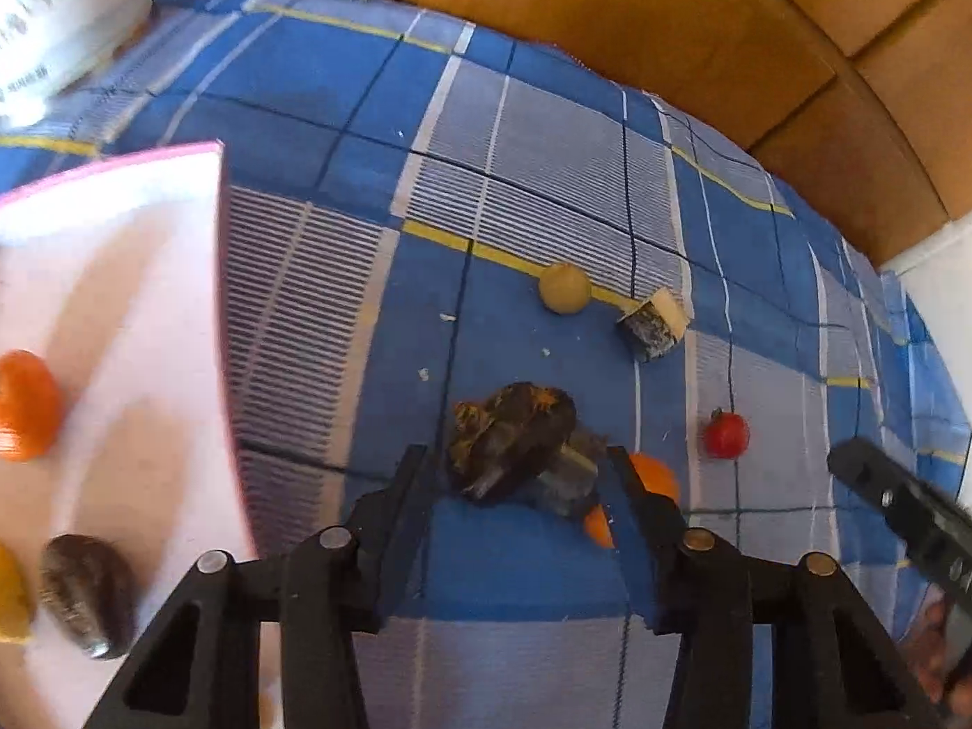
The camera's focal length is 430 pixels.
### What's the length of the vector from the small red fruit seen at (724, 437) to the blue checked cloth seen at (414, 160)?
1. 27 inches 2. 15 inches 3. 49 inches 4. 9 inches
4

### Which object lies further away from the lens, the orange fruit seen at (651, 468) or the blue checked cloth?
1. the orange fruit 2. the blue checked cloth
2

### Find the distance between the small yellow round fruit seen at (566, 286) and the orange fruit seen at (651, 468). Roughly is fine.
3 inches

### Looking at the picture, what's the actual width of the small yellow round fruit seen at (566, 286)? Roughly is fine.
1 inch

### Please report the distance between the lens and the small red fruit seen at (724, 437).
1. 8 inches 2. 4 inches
1

